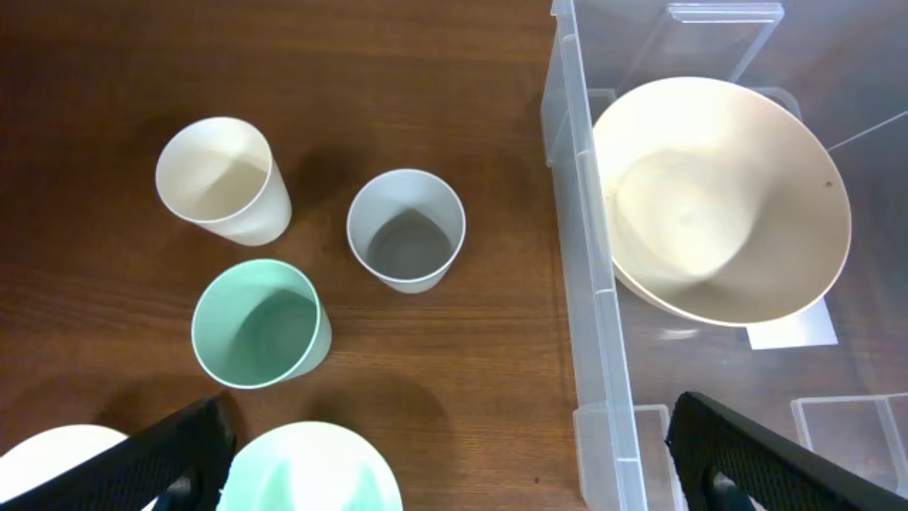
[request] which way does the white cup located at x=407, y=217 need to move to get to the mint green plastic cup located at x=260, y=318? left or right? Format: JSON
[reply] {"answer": "left"}
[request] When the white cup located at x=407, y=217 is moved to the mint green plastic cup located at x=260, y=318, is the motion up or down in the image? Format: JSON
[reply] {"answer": "down"}
